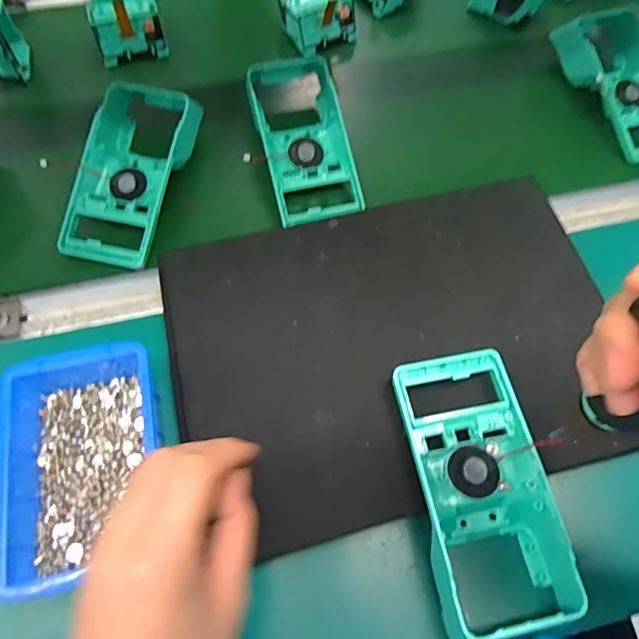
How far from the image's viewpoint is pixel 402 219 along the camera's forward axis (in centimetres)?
43.6

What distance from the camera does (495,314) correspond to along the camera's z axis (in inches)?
15.41

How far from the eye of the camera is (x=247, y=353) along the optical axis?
0.37 m

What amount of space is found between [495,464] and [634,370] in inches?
6.92

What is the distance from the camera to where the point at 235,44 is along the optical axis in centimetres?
87.0

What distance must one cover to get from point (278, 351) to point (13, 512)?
20.1 centimetres

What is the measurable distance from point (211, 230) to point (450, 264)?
221 mm

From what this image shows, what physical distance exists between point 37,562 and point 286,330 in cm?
22.4

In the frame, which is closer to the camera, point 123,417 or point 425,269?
point 123,417

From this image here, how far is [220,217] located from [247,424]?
0.724 ft

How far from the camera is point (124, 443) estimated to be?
1.177 feet

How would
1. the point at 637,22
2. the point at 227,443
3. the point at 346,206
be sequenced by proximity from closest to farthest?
the point at 227,443 < the point at 346,206 < the point at 637,22

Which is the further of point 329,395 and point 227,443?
point 329,395

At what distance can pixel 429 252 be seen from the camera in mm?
416

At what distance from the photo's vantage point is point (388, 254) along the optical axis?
41.4 centimetres

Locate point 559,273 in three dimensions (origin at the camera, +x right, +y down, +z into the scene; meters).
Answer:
(0.198, -0.038, 0.406)

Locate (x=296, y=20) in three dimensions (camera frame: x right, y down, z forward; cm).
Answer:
(-2.6, -33.3, 54.7)

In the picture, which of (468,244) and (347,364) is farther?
(468,244)

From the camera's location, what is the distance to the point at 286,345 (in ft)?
1.24

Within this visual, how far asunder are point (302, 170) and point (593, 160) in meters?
0.32

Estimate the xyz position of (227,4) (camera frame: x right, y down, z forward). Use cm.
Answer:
(-15.6, -53.4, 83.3)

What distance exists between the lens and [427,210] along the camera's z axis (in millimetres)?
439

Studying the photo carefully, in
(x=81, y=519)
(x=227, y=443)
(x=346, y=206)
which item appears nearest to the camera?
(x=227, y=443)
